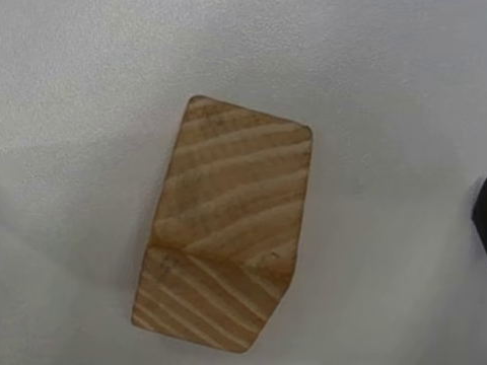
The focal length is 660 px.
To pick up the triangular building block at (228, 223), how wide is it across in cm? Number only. 2.4
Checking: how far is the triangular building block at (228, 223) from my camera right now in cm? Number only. 10.9
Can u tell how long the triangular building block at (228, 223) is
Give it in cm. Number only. 4.6
